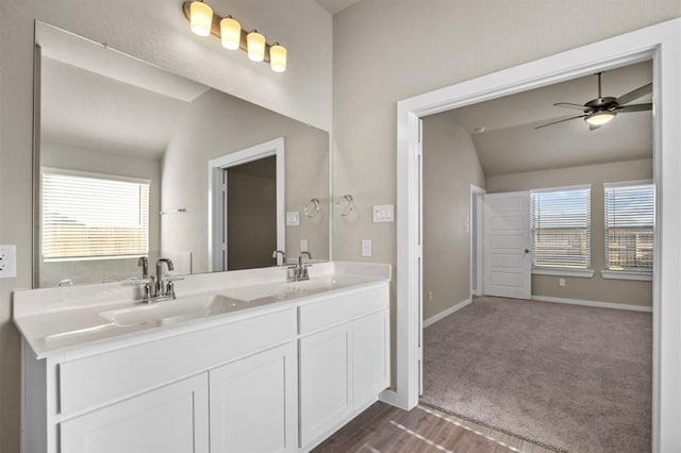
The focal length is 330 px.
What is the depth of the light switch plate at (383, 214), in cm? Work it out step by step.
Endpoints: (372, 213), (394, 213)
Actual size ≈ 15.3 cm
Apparent size = 394 - 372 = 22 px
Distance = focal length · actual size / apparent size = 330 · 15.3 / 22 = 229.5 cm
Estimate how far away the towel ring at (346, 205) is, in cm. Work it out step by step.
Endpoints: (345, 194), (345, 217)
Actual size ≈ 17.5 cm
Apparent size = 217 - 194 = 23 px
Distance = focal length · actual size / apparent size = 330 · 17.5 / 23 = 251.1 cm
